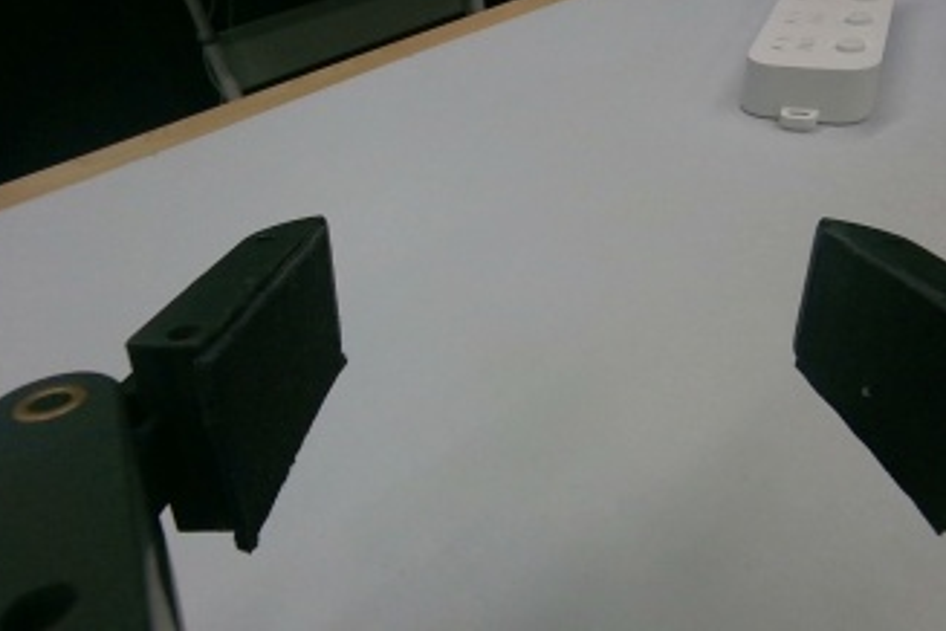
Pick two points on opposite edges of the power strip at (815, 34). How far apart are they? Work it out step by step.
True size ≈ 7.0 cm
Endpoints: (764, 25), (884, 47)
Size in pixels = sqrt((884 - 764)^2 + (47 - 25)^2) = 122 px
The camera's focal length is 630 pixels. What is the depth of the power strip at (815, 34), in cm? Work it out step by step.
Depth = focal length * true size / size in pixels = 630 * 7.0 / 122 = 36.1 cm
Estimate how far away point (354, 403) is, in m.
0.23
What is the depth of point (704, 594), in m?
0.17
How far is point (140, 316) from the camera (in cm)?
29.3
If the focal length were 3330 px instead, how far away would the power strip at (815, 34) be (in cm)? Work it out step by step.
Depth = focal length * true size / size in pixels = 3330 * 7.0 / 122 = 191.1 cm
